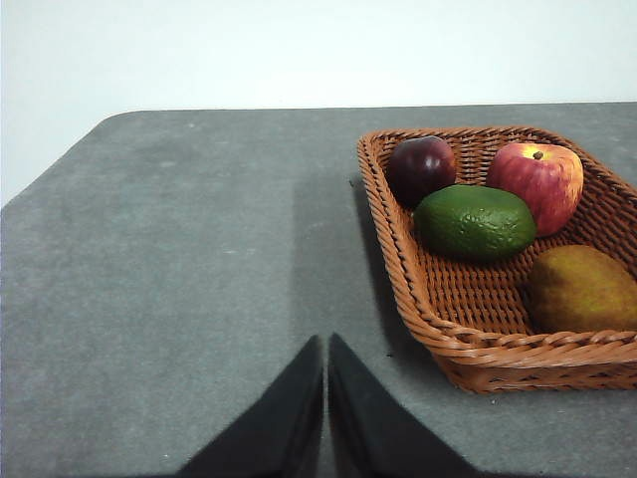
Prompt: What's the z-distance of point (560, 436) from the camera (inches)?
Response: 9.1 inches

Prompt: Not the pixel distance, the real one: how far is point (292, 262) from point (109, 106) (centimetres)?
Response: 48.1 centimetres

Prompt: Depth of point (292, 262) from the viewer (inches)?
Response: 14.0 inches

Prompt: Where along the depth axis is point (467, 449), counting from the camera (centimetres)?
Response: 22.5 centimetres

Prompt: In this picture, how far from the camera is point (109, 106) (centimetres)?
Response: 67.1 centimetres

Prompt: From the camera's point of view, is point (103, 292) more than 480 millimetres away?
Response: No

